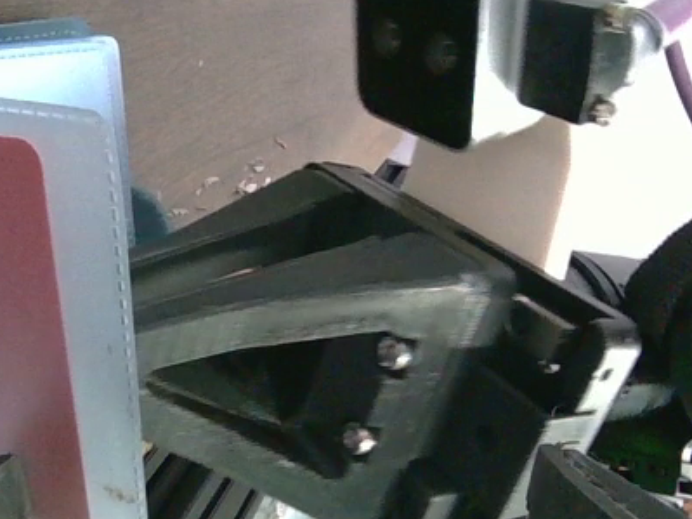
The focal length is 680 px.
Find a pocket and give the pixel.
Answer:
(103, 170)

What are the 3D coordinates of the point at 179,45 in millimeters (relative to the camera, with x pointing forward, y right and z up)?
(215, -54, 69)

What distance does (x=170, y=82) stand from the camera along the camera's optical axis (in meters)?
0.213

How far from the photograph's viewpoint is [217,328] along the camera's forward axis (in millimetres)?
122

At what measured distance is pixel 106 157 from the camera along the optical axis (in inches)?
2.89

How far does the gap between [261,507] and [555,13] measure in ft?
0.934

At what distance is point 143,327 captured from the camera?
0.384ft

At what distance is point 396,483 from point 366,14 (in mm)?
108

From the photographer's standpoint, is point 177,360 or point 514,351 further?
point 514,351

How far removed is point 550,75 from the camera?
0.463ft

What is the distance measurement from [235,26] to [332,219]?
12.7 cm

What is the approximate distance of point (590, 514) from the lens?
8.1 centimetres

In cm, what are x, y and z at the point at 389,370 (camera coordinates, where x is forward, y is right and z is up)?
(14.1, 0.9, -2.3)

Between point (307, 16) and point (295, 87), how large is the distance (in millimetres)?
38

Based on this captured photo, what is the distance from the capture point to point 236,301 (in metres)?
0.124

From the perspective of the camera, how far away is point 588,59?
0.445ft

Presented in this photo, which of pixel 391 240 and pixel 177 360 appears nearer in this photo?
pixel 177 360

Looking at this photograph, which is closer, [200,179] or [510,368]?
[510,368]
